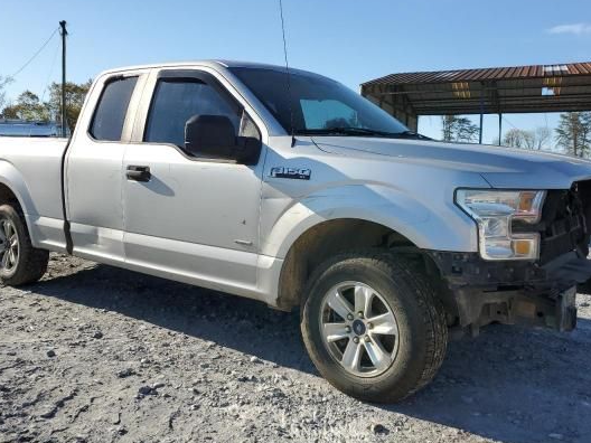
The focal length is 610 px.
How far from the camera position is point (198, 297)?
18.2 ft

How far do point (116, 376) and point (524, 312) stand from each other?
94.5 inches

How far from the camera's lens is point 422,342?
125 inches

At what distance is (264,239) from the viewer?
377 centimetres

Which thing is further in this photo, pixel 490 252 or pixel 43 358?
pixel 43 358

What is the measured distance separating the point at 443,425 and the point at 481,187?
1.26 meters

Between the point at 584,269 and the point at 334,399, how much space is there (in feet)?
5.57

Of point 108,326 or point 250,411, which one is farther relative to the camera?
point 108,326

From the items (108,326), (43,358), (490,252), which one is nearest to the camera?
(490,252)

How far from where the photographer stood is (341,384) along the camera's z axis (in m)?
3.49

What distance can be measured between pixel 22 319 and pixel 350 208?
118 inches

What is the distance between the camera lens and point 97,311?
5132 millimetres

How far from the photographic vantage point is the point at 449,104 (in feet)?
67.4

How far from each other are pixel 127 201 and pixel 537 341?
3.24 meters

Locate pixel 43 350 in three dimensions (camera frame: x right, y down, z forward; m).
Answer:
(-1.71, 0.88, 4.11)

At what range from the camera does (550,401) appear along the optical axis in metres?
3.53

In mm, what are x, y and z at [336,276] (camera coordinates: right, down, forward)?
(234, 317, 3486)

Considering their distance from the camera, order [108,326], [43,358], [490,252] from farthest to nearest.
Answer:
[108,326] → [43,358] → [490,252]

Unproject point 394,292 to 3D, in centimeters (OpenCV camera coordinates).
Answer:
(53, 38, 324)

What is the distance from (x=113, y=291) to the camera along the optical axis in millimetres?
5794

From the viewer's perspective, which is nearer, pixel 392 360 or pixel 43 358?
pixel 392 360

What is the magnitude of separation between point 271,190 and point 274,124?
0.46 m

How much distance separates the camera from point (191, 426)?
10.1 ft
